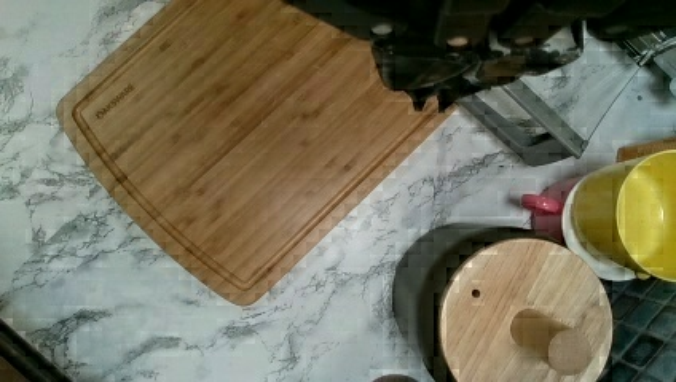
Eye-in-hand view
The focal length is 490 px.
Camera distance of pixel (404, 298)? Pixel (404, 298) lies at roughly 19.1 inches from the camera.
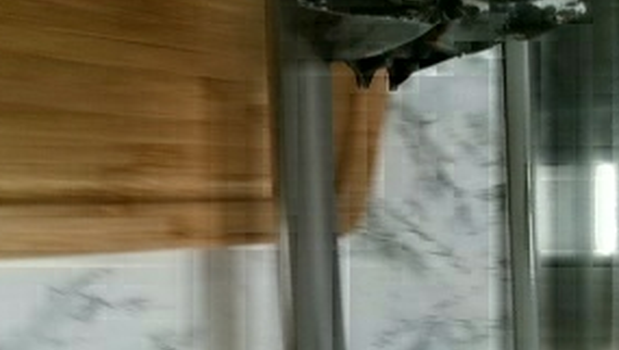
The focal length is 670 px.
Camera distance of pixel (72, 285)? Pixel (72, 285) lies at roughly 7.9 inches from the camera.
